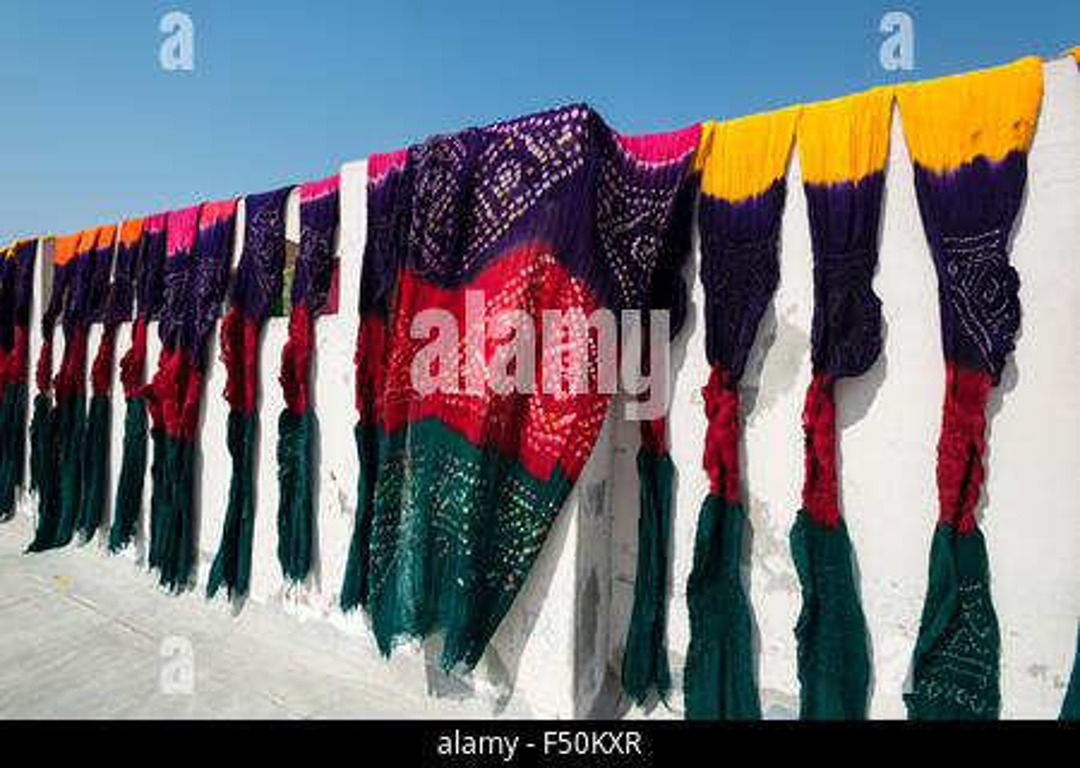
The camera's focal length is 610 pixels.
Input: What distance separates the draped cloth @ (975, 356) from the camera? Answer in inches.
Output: 40.2 inches.
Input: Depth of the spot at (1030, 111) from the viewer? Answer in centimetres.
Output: 100.4 centimetres.
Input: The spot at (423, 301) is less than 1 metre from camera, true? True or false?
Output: False.
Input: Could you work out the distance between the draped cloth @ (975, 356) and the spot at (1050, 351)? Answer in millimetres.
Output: 114 millimetres.
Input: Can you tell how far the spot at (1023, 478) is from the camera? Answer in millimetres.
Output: 1023 millimetres.
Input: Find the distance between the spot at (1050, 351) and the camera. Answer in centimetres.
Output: 100.6 centimetres.
